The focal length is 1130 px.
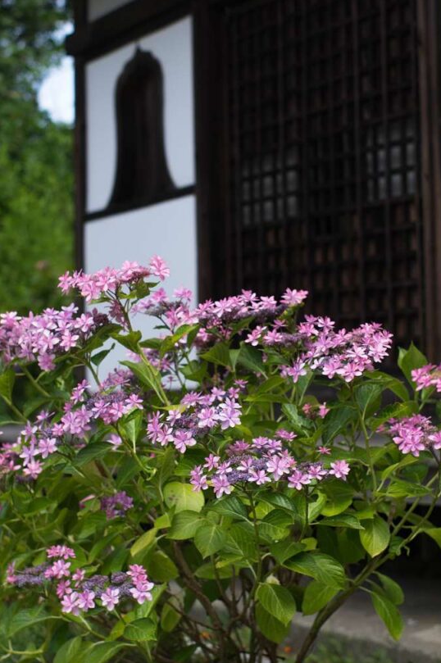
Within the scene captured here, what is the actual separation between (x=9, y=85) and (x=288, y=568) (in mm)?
19522

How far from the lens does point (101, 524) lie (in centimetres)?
316

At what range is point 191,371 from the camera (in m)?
3.22

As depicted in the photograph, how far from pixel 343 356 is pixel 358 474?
370 mm

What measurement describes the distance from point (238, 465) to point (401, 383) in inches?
22.6

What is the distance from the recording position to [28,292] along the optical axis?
12.5 meters

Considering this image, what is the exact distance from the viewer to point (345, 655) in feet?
15.0

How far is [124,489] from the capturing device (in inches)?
127

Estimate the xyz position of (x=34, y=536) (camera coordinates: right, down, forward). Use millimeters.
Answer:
(-545, 601, 3349)

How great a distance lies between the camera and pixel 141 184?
22.9 feet

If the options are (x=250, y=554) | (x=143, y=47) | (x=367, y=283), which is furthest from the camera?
(x=143, y=47)

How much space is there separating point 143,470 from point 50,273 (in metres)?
10.2

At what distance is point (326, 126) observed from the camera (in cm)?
567

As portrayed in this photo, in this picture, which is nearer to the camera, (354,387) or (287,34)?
(354,387)

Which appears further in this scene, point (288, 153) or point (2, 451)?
point (288, 153)

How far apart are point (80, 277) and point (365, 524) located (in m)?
0.99

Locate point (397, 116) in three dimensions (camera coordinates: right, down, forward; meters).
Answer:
(0.82, -0.99, 5.22)

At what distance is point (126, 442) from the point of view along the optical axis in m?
2.96

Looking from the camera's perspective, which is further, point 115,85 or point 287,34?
point 115,85

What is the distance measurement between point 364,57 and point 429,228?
1.06m

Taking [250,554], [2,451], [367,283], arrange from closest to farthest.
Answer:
1. [250,554]
2. [2,451]
3. [367,283]

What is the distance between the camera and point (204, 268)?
6.22 meters

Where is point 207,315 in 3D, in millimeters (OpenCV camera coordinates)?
(-35, -43, 3090)
